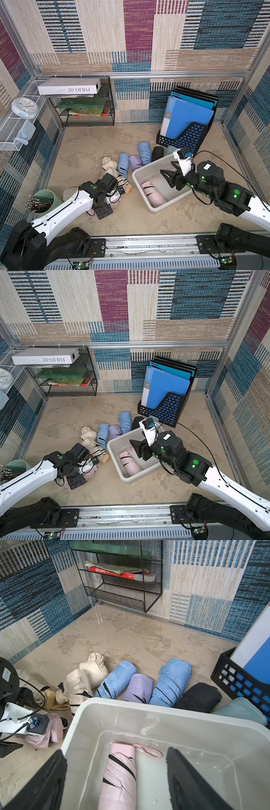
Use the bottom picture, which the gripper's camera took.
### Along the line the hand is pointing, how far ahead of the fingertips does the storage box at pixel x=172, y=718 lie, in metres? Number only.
0.133

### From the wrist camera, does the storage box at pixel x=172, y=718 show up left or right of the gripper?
right

